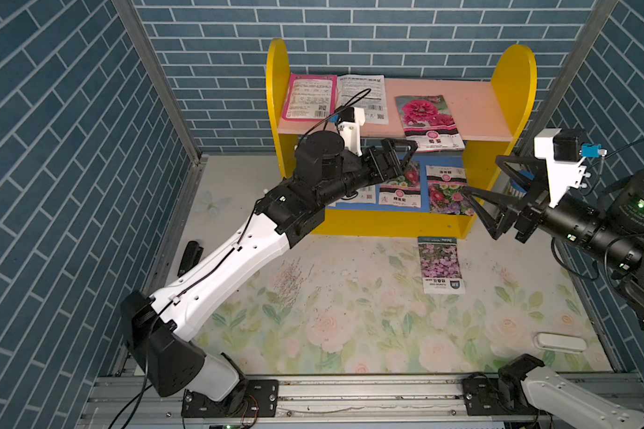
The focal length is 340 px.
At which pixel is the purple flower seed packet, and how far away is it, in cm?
(441, 272), 94.1 cm
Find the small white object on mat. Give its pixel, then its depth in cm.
(567, 343), 80.6 cm
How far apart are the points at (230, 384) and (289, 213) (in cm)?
37.0
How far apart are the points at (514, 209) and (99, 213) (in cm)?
84.8
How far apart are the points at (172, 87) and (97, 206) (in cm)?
44.4
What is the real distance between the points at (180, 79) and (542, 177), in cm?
101.0
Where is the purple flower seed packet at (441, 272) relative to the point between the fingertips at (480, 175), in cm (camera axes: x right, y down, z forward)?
6.2, 25.5, 43.2
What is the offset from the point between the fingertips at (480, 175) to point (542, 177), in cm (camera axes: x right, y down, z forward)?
8.4, 0.4, -1.5
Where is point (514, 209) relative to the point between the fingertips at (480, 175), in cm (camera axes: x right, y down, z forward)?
0.4, 4.3, -9.7
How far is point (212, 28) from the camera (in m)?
0.922
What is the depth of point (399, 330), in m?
0.852
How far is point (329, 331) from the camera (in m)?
0.852
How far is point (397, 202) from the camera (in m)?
0.922
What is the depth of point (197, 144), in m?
1.241
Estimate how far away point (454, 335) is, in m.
0.845
